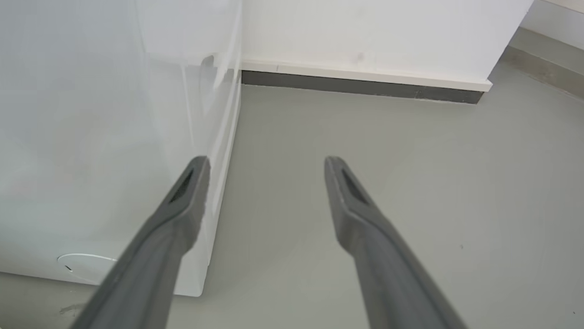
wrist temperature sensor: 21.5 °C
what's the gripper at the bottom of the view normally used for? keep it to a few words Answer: grabbing and holding things
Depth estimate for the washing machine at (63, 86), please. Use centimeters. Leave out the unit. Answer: 14.8
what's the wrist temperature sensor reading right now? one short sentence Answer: the wrist temperature sensor reads 21.5 °C.
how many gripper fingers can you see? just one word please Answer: two
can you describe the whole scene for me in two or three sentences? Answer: the camera is looking down at a plain grey floor, with dark gripper fingers reaching in from the bottom. a glossy white appliance stands on the left, and a white panel or wall with a dark strip along its base is at the back. the floor between them looks mostly clear.
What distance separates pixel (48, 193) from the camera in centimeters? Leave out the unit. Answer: 22.2
